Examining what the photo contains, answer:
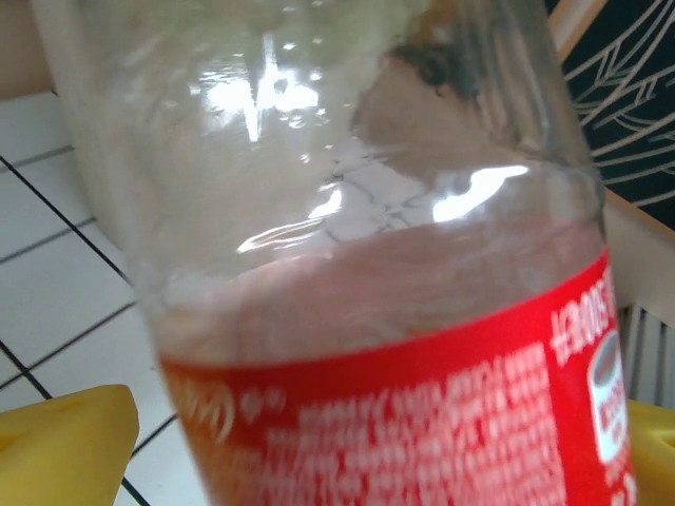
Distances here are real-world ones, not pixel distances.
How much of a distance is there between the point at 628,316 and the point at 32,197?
0.728 metres

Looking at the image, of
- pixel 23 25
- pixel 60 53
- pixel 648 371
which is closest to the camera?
pixel 60 53

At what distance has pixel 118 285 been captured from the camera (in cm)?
36.6

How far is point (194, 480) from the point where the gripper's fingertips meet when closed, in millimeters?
255

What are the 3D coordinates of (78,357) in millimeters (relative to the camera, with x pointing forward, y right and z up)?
(319, -198, -79)

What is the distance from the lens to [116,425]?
0.283 ft

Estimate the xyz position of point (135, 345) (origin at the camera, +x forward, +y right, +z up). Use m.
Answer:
(0.339, -0.163, -0.073)

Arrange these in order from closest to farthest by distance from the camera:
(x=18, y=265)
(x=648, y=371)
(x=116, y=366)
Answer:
(x=116, y=366) → (x=18, y=265) → (x=648, y=371)

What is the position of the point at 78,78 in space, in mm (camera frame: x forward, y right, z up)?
(267, -166, 114)

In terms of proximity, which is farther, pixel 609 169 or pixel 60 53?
pixel 609 169

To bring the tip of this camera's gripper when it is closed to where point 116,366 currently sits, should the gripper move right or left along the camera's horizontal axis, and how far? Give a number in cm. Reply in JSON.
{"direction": "left", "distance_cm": 17.2}

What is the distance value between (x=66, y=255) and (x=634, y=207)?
0.640 metres

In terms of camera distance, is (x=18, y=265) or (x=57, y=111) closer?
(x=18, y=265)

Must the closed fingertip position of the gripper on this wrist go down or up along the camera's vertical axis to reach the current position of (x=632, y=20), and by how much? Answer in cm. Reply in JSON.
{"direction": "up", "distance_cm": 28.3}

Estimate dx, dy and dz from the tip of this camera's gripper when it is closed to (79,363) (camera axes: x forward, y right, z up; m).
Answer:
(0.223, -0.198, -0.048)

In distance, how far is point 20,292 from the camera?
13.25 inches

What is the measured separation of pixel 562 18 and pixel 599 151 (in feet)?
0.535

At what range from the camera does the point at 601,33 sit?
1.503 feet

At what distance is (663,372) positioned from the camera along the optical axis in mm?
509

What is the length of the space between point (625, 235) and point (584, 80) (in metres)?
0.209

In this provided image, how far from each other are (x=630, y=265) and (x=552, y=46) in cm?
30.5

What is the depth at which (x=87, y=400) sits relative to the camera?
8.1cm

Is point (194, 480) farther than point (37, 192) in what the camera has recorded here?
No

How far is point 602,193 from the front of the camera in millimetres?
532

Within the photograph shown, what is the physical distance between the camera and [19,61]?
46.1 centimetres

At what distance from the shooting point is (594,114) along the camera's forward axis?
499 millimetres

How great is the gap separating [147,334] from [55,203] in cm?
16.9
